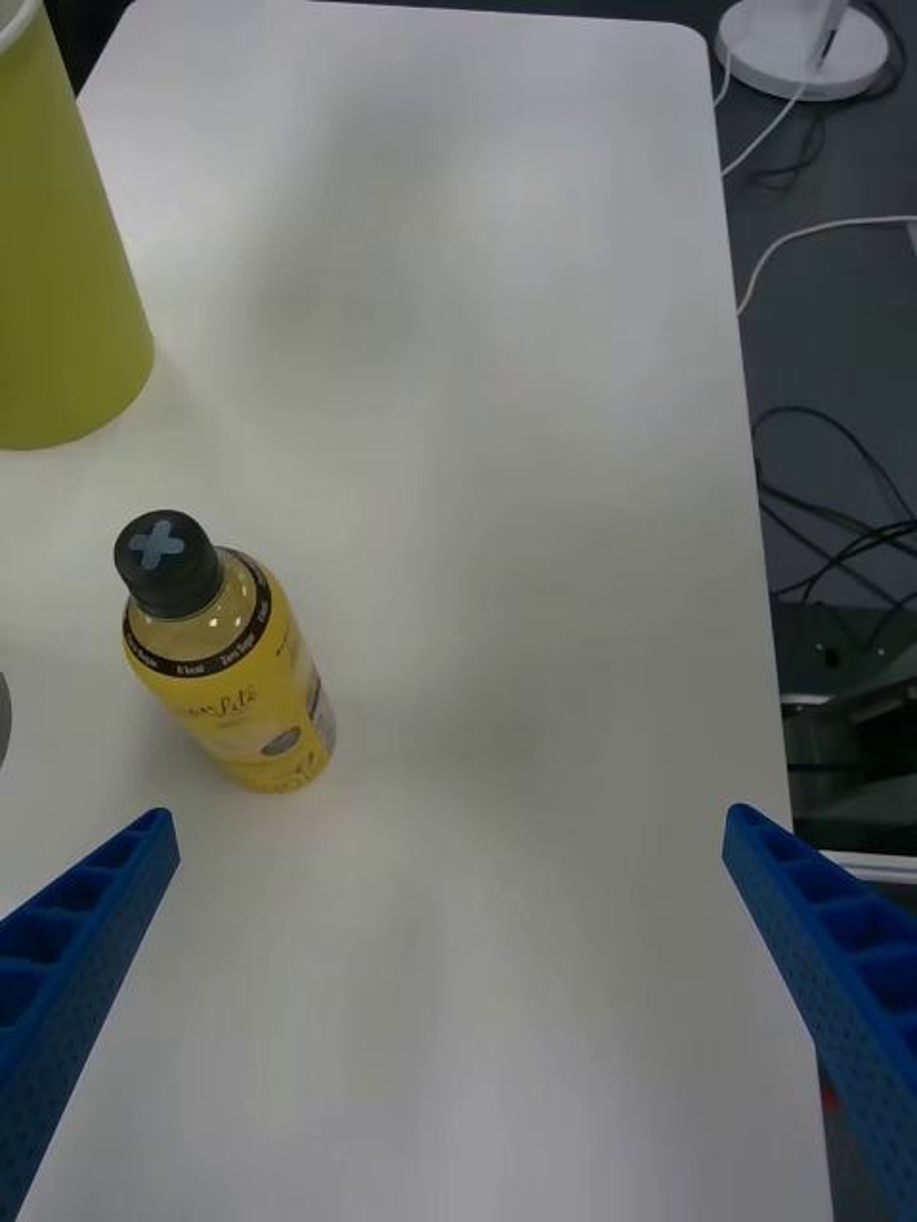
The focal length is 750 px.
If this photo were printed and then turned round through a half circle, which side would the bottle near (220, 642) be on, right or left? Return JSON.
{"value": "right"}
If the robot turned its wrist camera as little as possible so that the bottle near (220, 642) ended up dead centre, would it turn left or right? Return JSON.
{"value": "left"}
